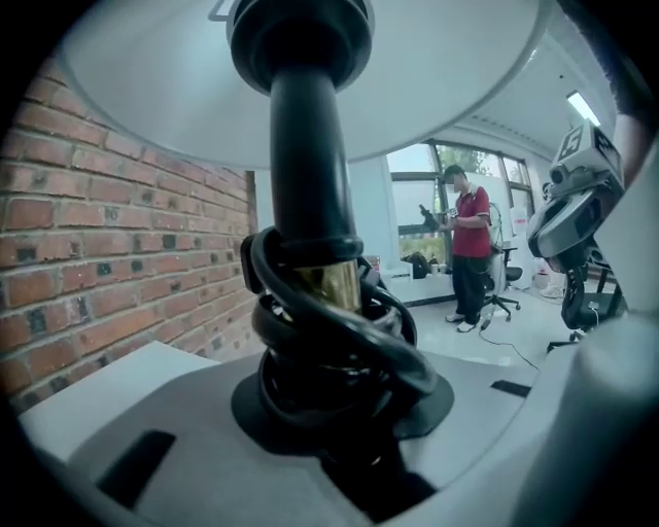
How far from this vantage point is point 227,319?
0.519 meters

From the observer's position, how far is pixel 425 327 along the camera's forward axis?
1439mm

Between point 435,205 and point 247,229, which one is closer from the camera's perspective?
point 247,229

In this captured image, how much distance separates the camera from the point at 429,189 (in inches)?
84.44

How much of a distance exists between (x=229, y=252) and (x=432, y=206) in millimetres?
2720

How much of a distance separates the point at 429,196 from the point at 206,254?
2.819 metres

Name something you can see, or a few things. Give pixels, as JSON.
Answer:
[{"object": "cord", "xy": [344, 335]}]

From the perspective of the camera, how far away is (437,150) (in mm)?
2003

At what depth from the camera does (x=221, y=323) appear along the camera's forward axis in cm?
48.9

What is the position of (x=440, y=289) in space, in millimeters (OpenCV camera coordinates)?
(1507, 358, 1969)

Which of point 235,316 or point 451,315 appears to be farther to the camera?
point 451,315

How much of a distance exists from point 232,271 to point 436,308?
2.259 metres

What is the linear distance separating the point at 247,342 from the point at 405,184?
268.4cm

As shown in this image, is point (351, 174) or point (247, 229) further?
point (351, 174)

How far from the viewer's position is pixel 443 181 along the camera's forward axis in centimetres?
203.8

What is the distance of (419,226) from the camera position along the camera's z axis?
2173 millimetres

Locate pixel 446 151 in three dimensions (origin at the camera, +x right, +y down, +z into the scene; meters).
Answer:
(1.928, -1.959, 1.993)

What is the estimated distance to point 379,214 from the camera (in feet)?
6.348
